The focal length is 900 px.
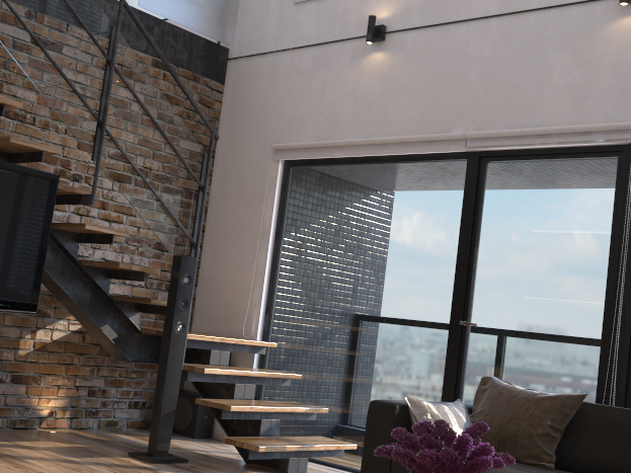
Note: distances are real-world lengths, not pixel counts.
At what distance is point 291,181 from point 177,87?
1.12 meters

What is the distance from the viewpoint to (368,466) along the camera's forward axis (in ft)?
13.3

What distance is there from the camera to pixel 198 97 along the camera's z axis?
6793 mm

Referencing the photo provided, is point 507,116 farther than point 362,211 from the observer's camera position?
No

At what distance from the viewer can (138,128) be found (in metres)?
5.19

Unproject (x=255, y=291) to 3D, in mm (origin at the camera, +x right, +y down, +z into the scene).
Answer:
(-427, 391, 6412)

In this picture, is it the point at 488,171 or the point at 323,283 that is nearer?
the point at 488,171

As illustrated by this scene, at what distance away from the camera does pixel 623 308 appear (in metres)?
4.68

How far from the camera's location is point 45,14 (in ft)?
15.5

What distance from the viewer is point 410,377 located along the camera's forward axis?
18.1ft

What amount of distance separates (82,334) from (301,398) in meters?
1.54

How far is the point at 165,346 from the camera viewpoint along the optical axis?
207 inches

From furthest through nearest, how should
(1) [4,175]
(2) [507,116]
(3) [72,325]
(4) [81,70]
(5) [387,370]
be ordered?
(3) [72,325]
(5) [387,370]
(2) [507,116]
(4) [81,70]
(1) [4,175]

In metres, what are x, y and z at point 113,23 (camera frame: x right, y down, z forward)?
(-1.39, -1.47, 6.20)

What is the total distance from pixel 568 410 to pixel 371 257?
200cm

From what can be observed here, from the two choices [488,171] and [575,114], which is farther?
[488,171]

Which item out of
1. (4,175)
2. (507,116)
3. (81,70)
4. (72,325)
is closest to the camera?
(4,175)

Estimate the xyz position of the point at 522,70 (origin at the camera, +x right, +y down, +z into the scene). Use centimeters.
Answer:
(121, -97, 527)

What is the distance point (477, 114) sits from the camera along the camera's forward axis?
543 cm

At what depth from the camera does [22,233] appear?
466 cm

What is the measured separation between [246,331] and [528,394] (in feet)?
8.59

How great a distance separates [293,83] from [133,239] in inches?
63.1

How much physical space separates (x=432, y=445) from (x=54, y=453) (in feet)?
10.2
